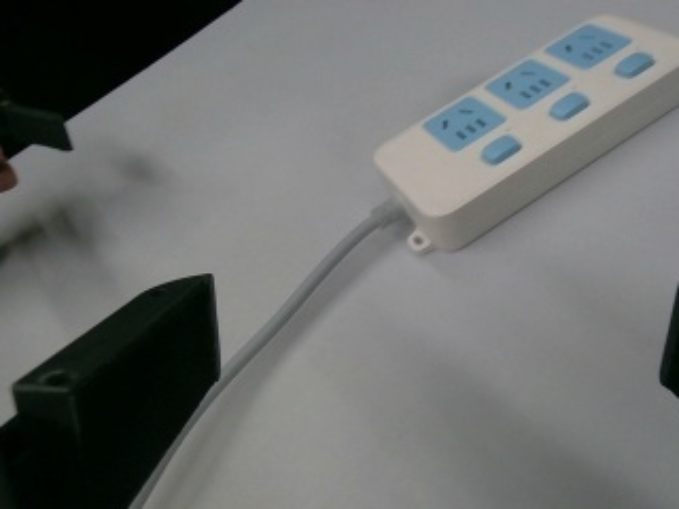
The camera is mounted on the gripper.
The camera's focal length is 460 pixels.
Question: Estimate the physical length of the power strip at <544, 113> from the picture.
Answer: around 169 mm

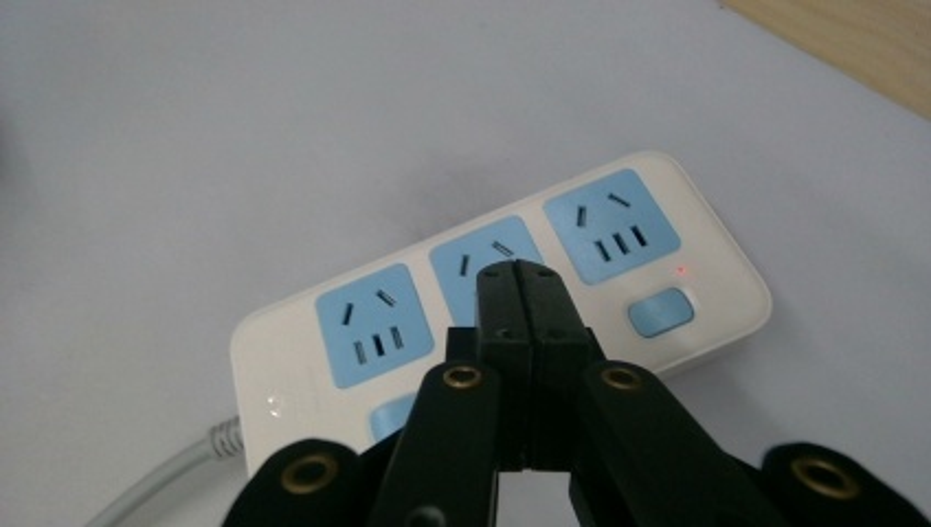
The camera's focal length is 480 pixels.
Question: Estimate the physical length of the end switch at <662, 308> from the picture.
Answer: around 19 mm

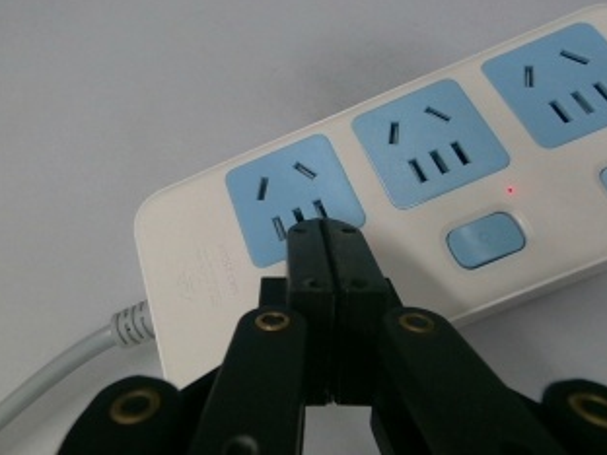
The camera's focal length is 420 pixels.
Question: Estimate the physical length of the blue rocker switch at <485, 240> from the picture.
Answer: around 18 mm

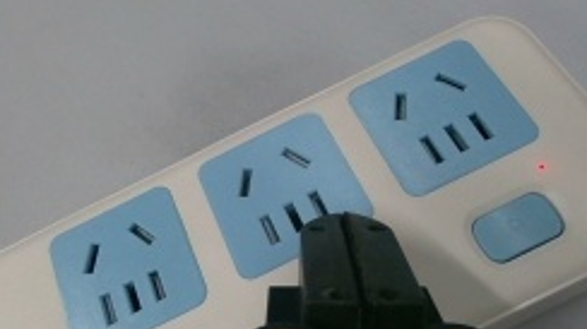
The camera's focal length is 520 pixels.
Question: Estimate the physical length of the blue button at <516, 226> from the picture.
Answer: around 18 mm

